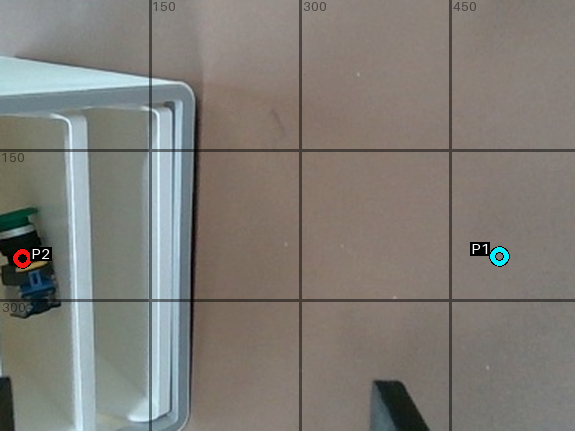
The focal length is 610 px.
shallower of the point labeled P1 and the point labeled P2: the point labeled P1
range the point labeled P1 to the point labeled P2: 32.3 cm
